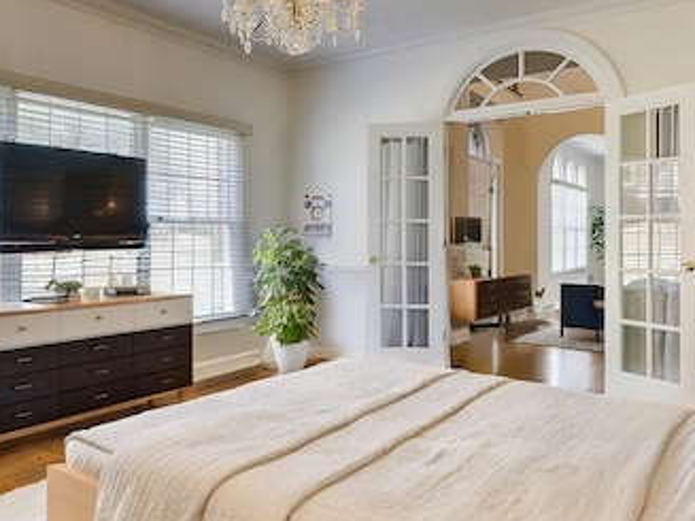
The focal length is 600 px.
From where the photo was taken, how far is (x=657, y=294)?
4045mm

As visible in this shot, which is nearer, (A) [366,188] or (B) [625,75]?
(B) [625,75]

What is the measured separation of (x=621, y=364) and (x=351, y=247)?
238cm

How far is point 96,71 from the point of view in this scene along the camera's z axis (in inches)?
161

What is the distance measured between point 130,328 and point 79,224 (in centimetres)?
76

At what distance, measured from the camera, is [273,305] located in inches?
199

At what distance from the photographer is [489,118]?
477 cm

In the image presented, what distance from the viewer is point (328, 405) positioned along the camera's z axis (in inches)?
87.1

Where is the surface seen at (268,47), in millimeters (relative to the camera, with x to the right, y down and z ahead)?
(-699, -1867, 5169)

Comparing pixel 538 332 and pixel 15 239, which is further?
pixel 538 332

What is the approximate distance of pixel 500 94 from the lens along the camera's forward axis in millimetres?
5038

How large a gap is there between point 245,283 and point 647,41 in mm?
3665

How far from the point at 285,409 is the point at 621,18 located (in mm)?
3735

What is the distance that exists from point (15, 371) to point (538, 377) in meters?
4.02

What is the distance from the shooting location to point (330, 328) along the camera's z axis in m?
5.64

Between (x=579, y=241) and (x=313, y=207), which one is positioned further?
(x=579, y=241)

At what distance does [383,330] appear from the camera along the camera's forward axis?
5.11 metres

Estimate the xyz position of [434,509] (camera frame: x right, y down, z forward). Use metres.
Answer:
(0.20, 0.58, 1.42)

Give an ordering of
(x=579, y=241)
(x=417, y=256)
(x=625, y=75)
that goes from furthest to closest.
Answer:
(x=579, y=241), (x=417, y=256), (x=625, y=75)

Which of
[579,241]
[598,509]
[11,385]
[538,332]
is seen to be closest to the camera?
[598,509]

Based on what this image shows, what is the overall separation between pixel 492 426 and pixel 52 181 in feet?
10.1

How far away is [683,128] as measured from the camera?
3814 mm

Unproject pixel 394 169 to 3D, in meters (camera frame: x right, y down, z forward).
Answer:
(0.38, -0.78, 5.06)
